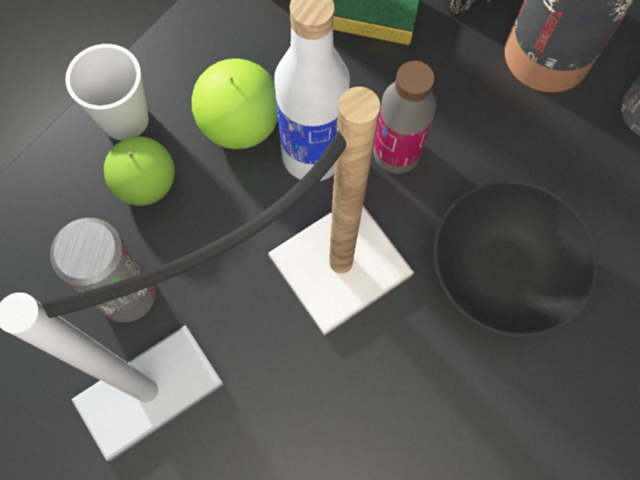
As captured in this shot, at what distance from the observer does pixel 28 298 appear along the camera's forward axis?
0.359m

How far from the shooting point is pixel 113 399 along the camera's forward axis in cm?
63.1

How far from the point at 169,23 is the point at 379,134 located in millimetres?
266

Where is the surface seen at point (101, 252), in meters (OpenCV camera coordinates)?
(-0.162, 0.009, 0.548)

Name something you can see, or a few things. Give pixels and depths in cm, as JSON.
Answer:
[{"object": "can", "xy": [100, 264], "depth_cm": 54.5}, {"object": "bottle", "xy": [309, 87], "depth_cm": 56.3}]

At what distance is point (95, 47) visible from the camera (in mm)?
666

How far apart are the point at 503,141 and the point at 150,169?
0.341 meters

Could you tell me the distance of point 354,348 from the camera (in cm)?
66.1

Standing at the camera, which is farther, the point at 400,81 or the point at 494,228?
the point at 494,228

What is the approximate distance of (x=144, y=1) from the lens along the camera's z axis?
165.3 centimetres

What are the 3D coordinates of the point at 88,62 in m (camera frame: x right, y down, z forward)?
(-0.211, -0.162, 0.674)

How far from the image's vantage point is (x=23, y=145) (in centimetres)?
153.7

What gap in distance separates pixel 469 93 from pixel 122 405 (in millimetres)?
446

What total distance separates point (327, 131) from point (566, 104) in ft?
0.900

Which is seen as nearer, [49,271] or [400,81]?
[400,81]

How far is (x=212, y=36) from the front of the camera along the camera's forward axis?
76.5 cm

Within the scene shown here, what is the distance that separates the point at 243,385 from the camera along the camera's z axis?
0.650 meters

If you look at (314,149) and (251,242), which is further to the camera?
(251,242)
